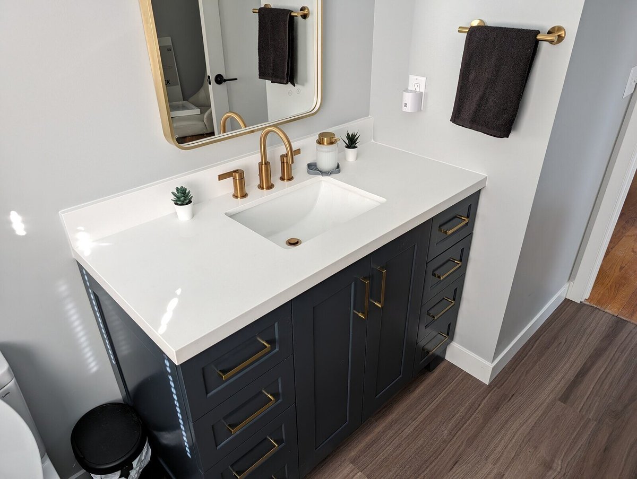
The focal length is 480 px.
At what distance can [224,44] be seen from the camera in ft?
4.79

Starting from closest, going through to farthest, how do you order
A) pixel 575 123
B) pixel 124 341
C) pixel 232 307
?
pixel 232 307, pixel 124 341, pixel 575 123

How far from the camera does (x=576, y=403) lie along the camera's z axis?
2.01m

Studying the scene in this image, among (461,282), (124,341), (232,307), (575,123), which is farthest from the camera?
(461,282)

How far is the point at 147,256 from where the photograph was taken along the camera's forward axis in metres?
1.30

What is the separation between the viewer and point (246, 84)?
1.57 m

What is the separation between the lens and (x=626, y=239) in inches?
122

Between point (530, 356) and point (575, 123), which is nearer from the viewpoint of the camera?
point (575, 123)

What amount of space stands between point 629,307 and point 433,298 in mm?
1390

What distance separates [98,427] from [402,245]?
1116mm

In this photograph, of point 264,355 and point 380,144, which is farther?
point 380,144

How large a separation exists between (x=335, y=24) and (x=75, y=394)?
1547 mm

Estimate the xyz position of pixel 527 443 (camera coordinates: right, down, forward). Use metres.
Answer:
(0.81, 0.79, 1.85)

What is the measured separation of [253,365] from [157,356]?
23 cm

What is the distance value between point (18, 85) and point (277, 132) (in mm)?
692

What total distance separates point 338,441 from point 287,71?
4.37ft

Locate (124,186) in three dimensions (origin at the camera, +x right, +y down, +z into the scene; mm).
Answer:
(-568, -154, 1392)

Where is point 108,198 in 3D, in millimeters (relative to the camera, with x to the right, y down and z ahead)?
(-599, -117, 1357)

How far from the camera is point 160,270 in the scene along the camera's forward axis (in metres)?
1.24

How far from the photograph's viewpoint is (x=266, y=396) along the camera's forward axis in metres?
1.28

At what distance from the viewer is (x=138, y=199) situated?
4.64 feet

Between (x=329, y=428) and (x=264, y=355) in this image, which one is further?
(x=329, y=428)

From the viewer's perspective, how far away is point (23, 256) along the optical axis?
1.27 meters
